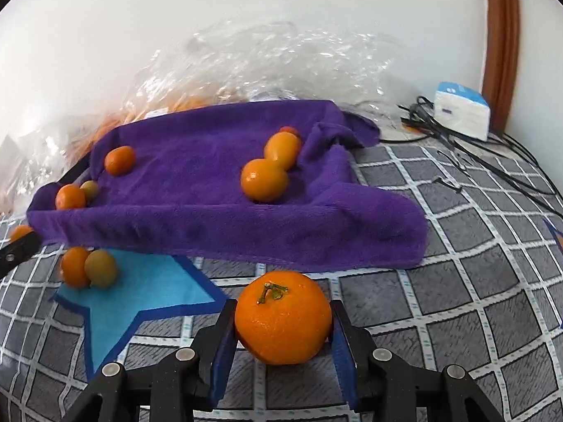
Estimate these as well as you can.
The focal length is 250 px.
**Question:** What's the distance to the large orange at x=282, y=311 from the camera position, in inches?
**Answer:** Depth: 3.6 inches.

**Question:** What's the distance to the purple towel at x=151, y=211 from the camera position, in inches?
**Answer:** Depth: 5.8 inches.

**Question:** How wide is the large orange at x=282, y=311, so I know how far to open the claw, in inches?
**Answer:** Approximately 1.5 inches.

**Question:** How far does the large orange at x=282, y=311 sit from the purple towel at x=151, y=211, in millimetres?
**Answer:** Straight line: 111 millimetres.

